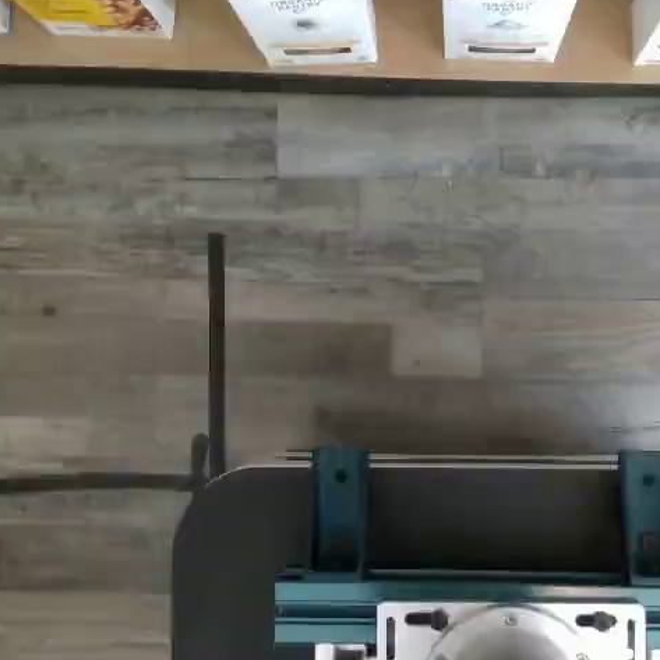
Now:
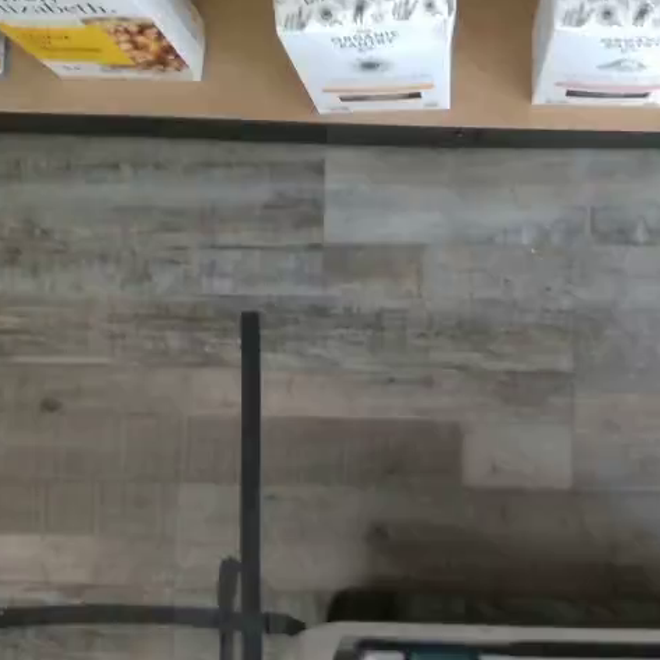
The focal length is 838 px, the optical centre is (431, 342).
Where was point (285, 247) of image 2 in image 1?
[244, 179]
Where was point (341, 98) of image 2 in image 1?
[285, 52]
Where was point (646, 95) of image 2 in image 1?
[533, 51]
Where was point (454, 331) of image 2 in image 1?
[385, 249]
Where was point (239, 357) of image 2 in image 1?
[206, 270]
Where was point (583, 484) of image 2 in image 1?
[490, 374]
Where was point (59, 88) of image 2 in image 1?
[54, 45]
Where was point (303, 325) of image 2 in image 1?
[260, 244]
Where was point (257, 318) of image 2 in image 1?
[222, 239]
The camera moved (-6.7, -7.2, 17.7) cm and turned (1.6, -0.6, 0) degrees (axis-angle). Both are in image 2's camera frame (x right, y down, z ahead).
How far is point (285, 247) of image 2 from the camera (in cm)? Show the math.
Same point in image 1: (244, 179)
Lens distortion: small
With the camera's turn undone = (244, 179) rotated by (-1.6, 0.6, 0) degrees = (254, 204)
Shift in y = 204 − 247 = -43 px
Pixels from centre = 204 − 342 = -138 px
Depth = (focal length × move down − pixels from centre × move ahead) ÷ shift = (838 × (-7.2) − (-138) × 17.7) ÷ (-43) = (-6033.6 − (-2442.6)) ÷ (-43) = -3591 ÷ (-43) = 83.5 cm
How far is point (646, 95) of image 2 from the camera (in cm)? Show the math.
Same point in image 1: (533, 51)
Lens distortion: small
With the camera's turn undone = (533, 51) rotated by (-1.6, 0.6, 0) degrees = (541, 77)
Shift in x = 541 − 646 = -105 px
Pixels from centre = 541 − 431 = 110 px
Depth = (focal length × move right − pixels from centre × move ahead) ÷ shift = (838 × (-6.7) − 110 × 17.7) ÷ (-105) = (-5614.6 − 1947) ÷ (-105) = -7561.6 ÷ (-105) = 72.0 cm
